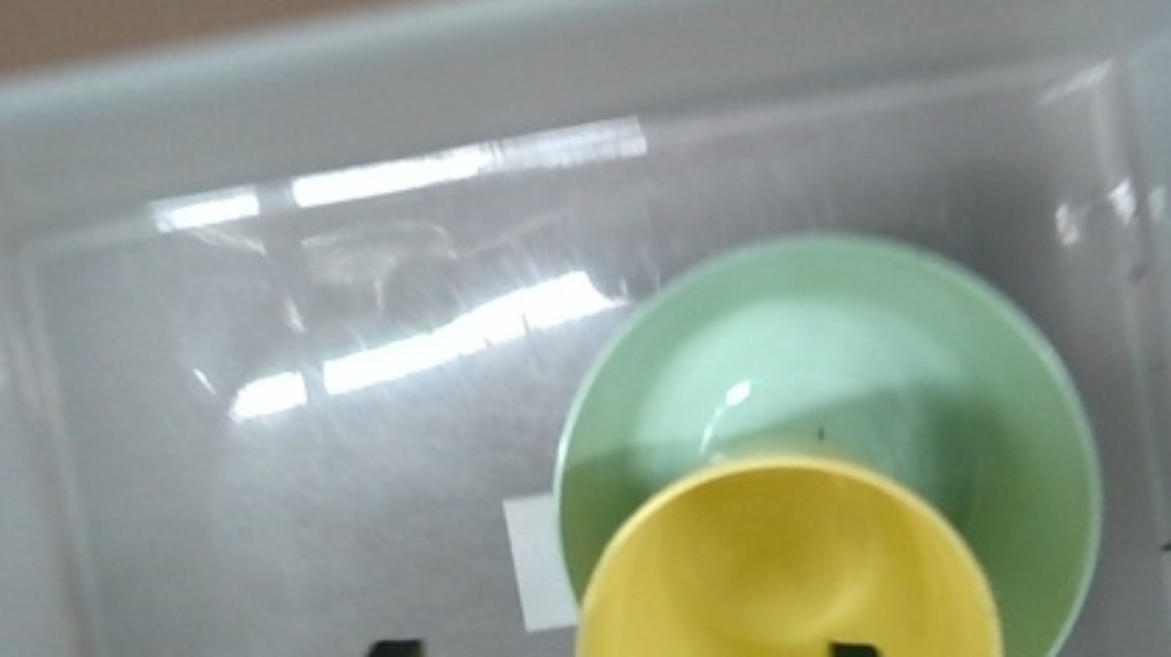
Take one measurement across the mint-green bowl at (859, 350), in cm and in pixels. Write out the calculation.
Actual span ≈ 12.5 cm
Opposite edges: (589, 380), (1099, 515)
Span in pixels = √((1099 - 589)² + (515 - 380)²) = 528 px
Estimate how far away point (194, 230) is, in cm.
29.6
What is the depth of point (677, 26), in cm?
22.1
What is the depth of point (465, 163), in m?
0.29
